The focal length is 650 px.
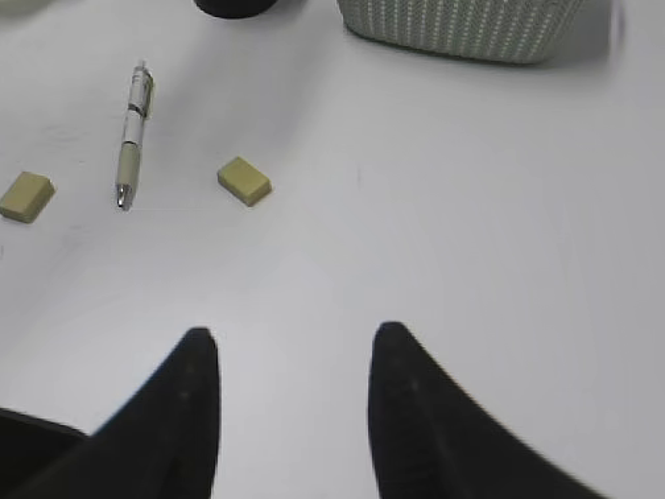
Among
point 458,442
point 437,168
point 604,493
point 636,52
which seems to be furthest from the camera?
point 636,52

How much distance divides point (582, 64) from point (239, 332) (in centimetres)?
32.7

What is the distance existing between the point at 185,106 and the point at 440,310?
23.8 cm

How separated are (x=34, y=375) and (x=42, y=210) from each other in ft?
0.380

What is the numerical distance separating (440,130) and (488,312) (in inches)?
5.70

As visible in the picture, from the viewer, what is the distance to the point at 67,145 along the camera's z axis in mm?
443

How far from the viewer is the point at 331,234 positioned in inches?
15.75

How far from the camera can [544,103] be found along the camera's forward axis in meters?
0.467

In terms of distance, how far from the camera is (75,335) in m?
0.359

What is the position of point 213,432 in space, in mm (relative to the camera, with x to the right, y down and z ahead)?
(-20, 31, 110)

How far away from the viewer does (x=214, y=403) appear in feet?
0.362

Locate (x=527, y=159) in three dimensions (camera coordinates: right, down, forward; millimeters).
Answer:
(129, -60, 437)

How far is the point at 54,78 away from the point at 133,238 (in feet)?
0.567

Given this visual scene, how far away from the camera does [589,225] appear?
0.405 m

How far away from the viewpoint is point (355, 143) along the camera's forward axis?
1.461ft

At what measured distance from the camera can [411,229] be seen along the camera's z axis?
1.322 feet

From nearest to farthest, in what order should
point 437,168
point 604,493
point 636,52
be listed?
point 604,493, point 437,168, point 636,52

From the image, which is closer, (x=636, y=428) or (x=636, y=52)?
(x=636, y=428)

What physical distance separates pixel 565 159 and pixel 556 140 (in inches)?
0.67

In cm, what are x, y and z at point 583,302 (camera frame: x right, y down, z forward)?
(14.1, 3.0, 37.4)

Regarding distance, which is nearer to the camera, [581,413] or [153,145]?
[581,413]

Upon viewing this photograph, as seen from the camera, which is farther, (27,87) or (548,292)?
(27,87)

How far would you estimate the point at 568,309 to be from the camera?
37.1cm
